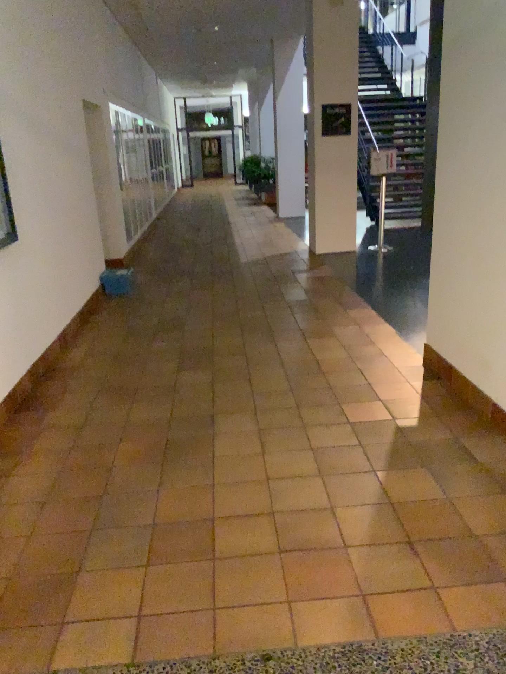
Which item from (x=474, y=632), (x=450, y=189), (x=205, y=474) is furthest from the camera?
(x=450, y=189)

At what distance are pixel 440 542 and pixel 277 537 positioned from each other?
623 mm

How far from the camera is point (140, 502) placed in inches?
97.7

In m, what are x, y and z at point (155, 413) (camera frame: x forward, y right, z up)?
(3.37, -0.58, -0.50)

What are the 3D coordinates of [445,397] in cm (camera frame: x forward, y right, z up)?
(334, 115, -41)

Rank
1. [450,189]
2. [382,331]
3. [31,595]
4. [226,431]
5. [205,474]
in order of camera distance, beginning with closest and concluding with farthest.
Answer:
[31,595], [205,474], [226,431], [450,189], [382,331]

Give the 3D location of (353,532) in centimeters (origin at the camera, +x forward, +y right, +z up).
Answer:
(221, 40, -80)

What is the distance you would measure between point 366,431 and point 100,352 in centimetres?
234

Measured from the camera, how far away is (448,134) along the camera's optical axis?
3.29 m

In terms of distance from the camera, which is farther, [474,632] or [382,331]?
[382,331]

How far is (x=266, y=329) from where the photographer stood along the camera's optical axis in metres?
4.84

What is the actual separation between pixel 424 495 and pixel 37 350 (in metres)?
2.81

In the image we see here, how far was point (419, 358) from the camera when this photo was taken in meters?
3.93

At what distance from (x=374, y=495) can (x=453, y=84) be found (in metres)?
2.32

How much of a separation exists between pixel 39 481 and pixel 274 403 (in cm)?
140

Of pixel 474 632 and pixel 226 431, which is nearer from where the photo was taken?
pixel 474 632

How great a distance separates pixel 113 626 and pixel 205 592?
321 millimetres

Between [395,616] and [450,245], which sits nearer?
[395,616]

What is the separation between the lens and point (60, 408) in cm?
349

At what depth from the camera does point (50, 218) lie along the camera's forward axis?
14.7ft

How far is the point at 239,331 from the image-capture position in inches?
189

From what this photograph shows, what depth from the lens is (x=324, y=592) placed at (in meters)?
1.92

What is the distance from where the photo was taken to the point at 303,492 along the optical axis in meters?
2.50
